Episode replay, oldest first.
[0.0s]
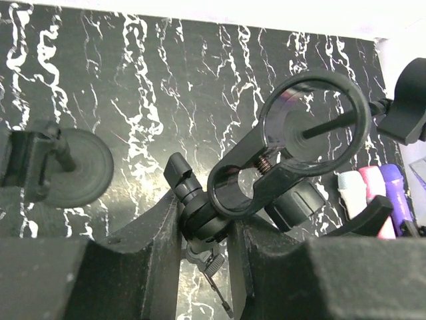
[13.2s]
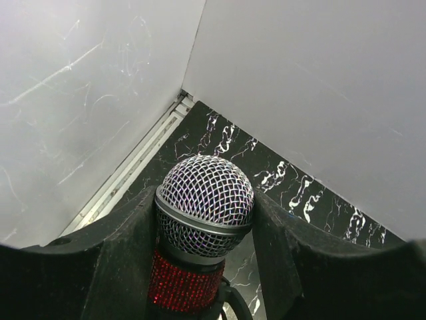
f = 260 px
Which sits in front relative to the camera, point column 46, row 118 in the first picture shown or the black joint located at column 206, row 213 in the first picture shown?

the black joint located at column 206, row 213 in the first picture shown

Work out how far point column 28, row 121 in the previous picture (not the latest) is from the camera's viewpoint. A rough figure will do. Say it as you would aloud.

three hundred sixty-eight millimetres

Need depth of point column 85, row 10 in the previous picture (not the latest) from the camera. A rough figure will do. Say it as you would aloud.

four hundred twenty-one millimetres

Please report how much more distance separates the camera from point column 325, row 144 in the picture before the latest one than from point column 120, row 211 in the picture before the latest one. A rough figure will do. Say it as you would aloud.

one hundred thirty-six millimetres

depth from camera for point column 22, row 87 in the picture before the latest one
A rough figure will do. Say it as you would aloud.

three hundred seventy-three millimetres

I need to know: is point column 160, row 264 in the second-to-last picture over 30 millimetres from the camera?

yes

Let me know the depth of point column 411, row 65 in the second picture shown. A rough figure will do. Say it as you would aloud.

three hundred eighty-five millimetres

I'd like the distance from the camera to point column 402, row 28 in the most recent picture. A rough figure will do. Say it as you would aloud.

three hundred fifty-eight millimetres

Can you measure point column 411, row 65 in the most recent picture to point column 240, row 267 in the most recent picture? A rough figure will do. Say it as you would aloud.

four hundred forty-five millimetres

